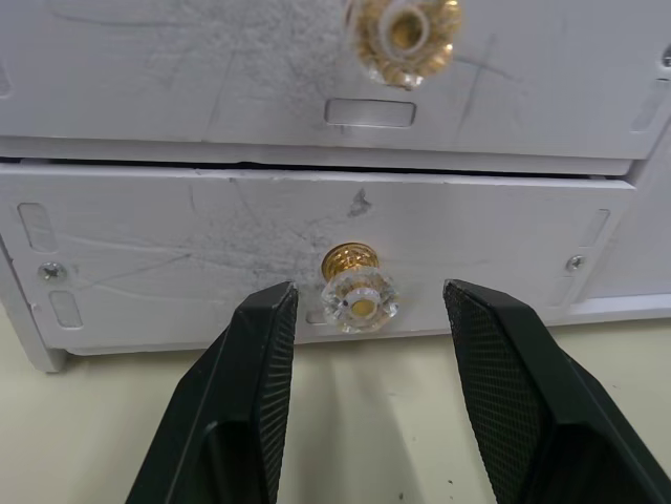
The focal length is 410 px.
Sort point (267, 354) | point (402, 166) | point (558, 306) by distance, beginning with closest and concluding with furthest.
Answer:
point (267, 354)
point (402, 166)
point (558, 306)

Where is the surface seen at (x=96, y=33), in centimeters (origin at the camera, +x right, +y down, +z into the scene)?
(-4.0, -3.6, 6.9)

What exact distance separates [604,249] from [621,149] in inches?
1.35

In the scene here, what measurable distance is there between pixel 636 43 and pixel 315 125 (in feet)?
0.221

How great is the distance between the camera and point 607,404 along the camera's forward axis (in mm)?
60

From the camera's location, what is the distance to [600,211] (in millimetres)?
104

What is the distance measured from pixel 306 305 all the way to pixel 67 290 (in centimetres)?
5.8

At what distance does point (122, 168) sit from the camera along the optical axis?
0.084 m

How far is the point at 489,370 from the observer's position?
7.7 cm

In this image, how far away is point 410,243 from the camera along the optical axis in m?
0.102

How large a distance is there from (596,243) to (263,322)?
92 mm

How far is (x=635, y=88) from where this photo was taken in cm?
8.8

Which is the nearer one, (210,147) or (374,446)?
(210,147)

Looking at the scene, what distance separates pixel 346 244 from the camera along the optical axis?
0.100 m

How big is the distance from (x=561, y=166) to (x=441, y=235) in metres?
0.032

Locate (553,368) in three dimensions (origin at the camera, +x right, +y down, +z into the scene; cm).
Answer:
(3.4, 1.9, 6.4)

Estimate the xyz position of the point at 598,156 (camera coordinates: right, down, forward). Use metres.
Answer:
(0.063, -0.022, 0.097)

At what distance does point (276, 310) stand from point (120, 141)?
45 millimetres

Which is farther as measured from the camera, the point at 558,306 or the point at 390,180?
the point at 558,306

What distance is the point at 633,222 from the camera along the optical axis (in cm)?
11.5

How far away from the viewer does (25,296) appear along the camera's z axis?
9.7cm

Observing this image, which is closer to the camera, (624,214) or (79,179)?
(79,179)

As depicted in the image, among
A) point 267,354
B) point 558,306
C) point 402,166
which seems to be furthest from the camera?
point 558,306
